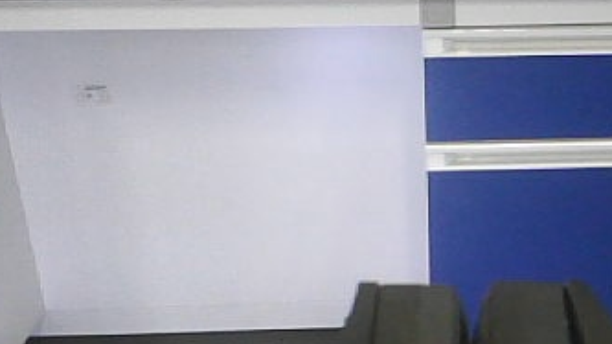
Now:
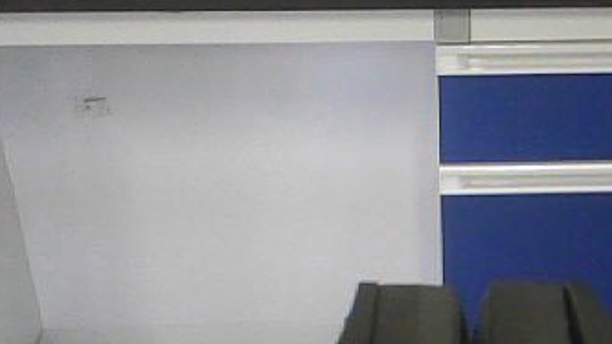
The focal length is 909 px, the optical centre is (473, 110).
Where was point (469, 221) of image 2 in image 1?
[455, 197]
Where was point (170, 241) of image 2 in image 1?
[167, 225]
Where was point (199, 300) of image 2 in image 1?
[196, 282]
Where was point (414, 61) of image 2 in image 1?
[401, 45]
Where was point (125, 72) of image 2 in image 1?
[125, 61]
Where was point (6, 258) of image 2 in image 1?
[9, 241]
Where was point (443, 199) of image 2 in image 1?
[429, 176]
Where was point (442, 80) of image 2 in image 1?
[427, 62]
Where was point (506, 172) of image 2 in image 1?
[489, 149]
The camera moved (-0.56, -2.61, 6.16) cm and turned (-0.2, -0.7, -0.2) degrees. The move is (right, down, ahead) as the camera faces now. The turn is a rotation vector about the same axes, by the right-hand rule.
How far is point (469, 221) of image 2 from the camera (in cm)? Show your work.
Match in image 1: (455, 197)
Lens distortion: small
Corrected for the turn = (455, 197) rotated by (0.2, 0.7, 0.2) degrees = (466, 194)
Disparity in y = 194 - 221 = -27 px
Pixels from centre = 194 - 110 = 84 px
Depth = (focal length · move down - pixels from centre · move ahead) / disparity = (909 · (-2.61) - 84 · 6.16) / (-27) = (-2372.49 - 517.44) / (-27) = -2889.93 / (-27) = 107.0 cm
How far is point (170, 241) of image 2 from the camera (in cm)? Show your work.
Match in image 1: (167, 225)
Lens distortion: small
Corrected for the turn = (167, 225) rotated by (0.2, 0.7, 0.2) degrees = (179, 220)
Disparity in y = 220 - 241 = -21 px
Pixels from centre = 220 - 110 = 110 px
Depth = (focal length · move down - pixels from centre · move ahead) / disparity = (909 · (-2.61) - 110 · 6.16) / (-21) = (-2372.49 - 677.6) / (-21) = -3050.09 / (-21) = 145.2 cm
